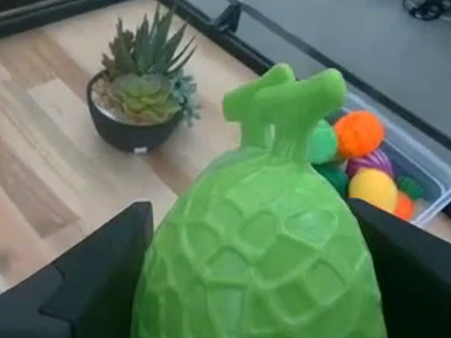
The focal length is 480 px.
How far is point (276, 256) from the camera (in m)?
0.071
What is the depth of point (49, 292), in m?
0.064
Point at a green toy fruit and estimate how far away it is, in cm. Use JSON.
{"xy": [257, 319], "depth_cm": 6.7}
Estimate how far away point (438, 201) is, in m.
0.449
